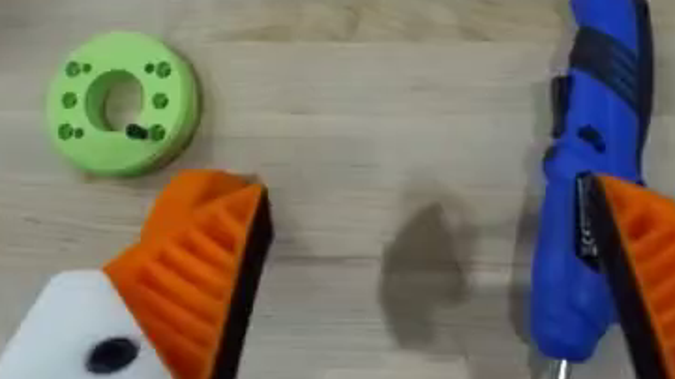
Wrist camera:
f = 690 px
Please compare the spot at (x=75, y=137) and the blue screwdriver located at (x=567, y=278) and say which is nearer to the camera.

the blue screwdriver located at (x=567, y=278)

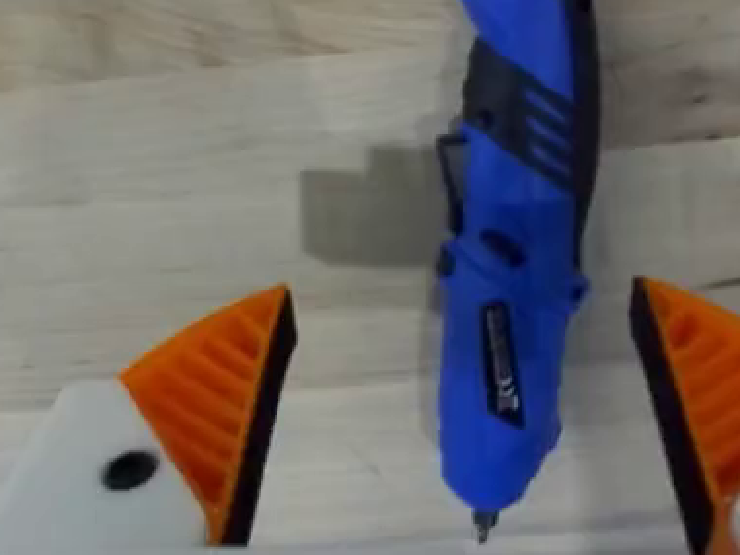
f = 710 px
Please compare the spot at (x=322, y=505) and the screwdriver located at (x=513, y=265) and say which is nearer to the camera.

the screwdriver located at (x=513, y=265)

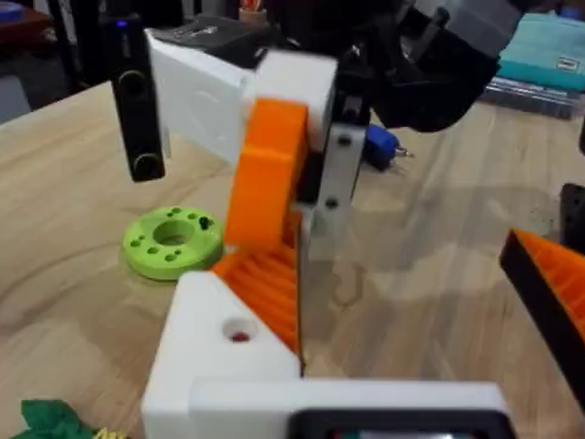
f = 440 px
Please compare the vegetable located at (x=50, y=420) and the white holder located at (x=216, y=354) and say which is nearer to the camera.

the white holder

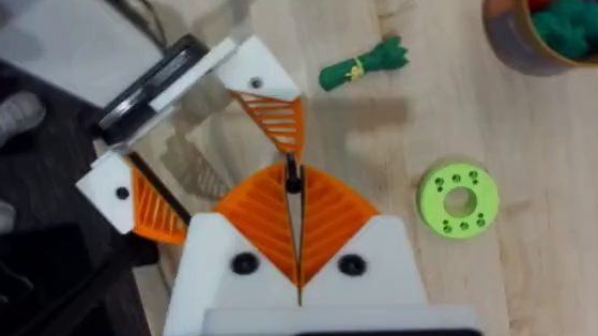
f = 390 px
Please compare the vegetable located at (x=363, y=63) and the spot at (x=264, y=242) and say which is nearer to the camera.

the spot at (x=264, y=242)

